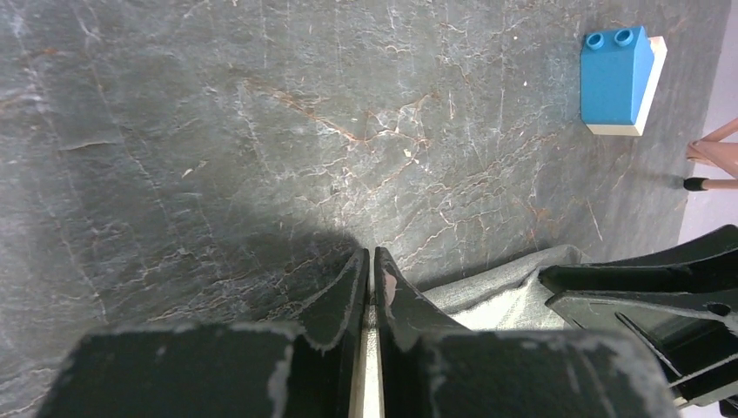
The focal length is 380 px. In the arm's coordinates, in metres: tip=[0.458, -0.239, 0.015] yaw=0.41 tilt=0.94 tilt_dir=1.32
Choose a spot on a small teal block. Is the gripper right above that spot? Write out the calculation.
Small teal block: pixel (616, 51)
Going straight down, the gripper lands at: (362, 254)
Offset right in the picture ≈ 0.181 m
Offset up in the picture ≈ 0.098 m
Picture right, in the arm's axes = (cos(yaw), sin(yaw)) = (cos(0.41), sin(0.41)) = (0.917, 0.399)
Picture up, in the arm's axes = (-sin(yaw), cos(yaw)) = (-0.399, 0.917)
Move = offset right × picture right + offset up × picture up = 0.181 × (0.917, 0.399) + 0.098 × (-0.399, 0.917) = (0.127, 0.162) m
Goal = tip + move = (0.458, -0.239) + (0.127, 0.162) = (0.585, -0.077) m
Length of the move = √(0.127² + 0.162²) = 0.206 m
Lined up (within 0.02 m)? 0.206 ≥ 0.02, so no
